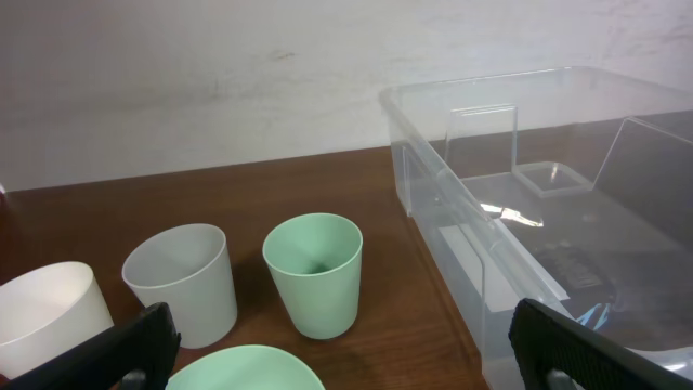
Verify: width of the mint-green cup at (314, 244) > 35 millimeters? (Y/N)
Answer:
Y
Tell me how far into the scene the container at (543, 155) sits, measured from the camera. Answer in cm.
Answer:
45.7 centimeters
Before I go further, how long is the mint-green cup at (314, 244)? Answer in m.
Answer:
0.101 meters
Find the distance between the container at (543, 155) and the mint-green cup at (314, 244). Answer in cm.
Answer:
33.3 centimeters
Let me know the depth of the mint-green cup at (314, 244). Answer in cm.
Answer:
31.5 centimeters
